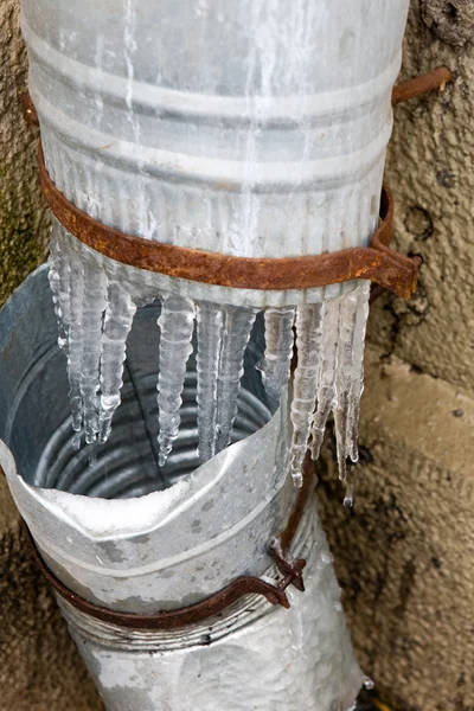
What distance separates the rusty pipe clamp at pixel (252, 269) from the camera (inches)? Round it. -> 16
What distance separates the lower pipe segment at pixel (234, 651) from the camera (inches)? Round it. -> 19
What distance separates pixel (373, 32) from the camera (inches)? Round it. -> 15
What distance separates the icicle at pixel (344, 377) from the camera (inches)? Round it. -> 18
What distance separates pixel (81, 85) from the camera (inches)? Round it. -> 15
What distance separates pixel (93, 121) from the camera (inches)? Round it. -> 15
